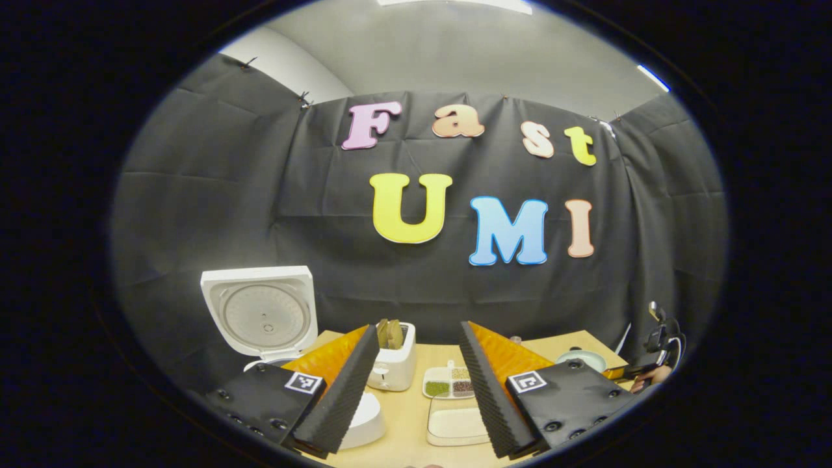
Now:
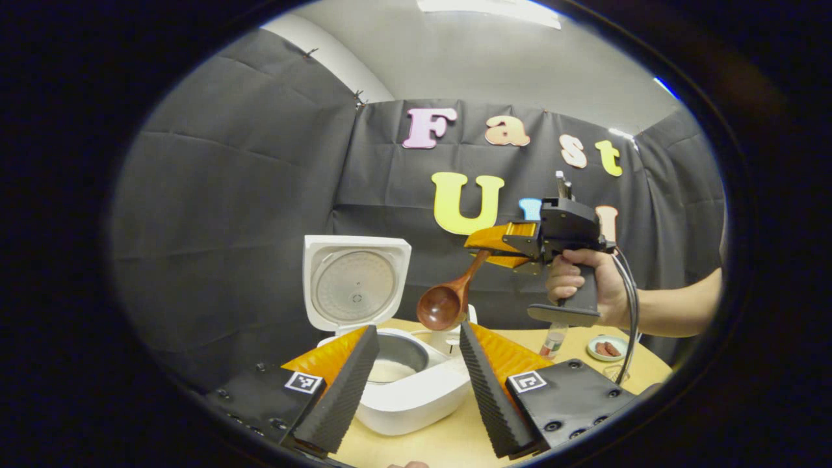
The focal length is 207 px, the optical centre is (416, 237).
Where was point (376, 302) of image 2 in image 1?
[291, 330]
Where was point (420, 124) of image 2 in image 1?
[361, 122]
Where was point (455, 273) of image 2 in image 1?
[403, 286]
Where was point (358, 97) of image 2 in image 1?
[304, 98]
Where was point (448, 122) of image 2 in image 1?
[392, 117]
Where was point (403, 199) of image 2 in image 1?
[342, 207]
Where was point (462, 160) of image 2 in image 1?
[405, 158]
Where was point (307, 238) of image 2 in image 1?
[203, 275]
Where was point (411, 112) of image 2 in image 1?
[352, 109]
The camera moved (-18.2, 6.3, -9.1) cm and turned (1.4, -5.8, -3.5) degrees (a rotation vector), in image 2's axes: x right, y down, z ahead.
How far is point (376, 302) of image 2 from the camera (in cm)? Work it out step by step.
In image 1: (291, 330)
Lens distortion: too large to triangulate
Estimated depth ≈ 51.9 cm
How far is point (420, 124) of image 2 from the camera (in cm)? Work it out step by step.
In image 1: (361, 122)
Lens distortion: too large to triangulate
Estimated depth ≈ 107.0 cm
